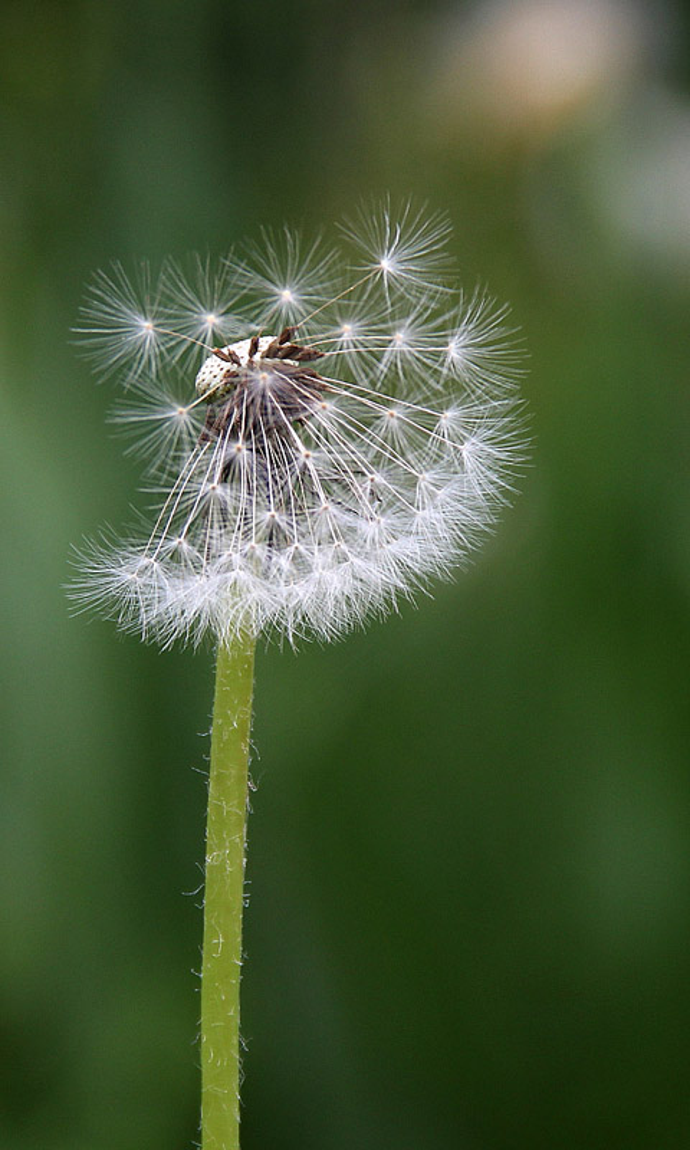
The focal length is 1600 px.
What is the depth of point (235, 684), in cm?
12.4
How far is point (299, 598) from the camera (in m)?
0.137
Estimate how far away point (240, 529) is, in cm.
13.7
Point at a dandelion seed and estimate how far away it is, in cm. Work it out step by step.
Pixel: (304, 429)
Endpoints: (118, 618), (450, 286)
Size in the image = √((450 - 118)² + (618 - 286)²) = 470 px
Physical size ≈ 4.4 cm
Distance from the camera = focal length × physical size / size in the image = 1600 × 4.4 / 470 = 15.0 cm
